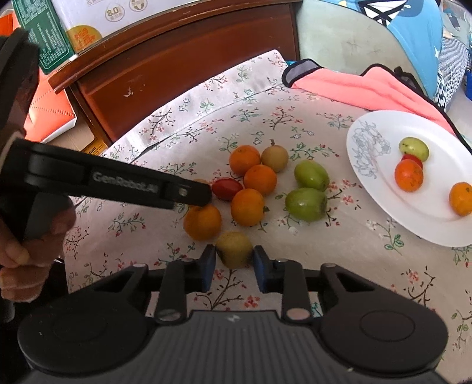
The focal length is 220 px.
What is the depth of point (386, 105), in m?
0.24
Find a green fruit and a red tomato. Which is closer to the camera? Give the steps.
Green fruit: at (305, 204), depth: about 16.5 cm
Red tomato: at (225, 188), depth: about 20.4 cm
Depths: 16.5 < 20.4
Closer: green fruit
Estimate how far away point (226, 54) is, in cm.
33.2
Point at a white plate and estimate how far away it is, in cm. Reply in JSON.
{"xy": [368, 138], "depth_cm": 21.0}
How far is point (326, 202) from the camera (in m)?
0.17
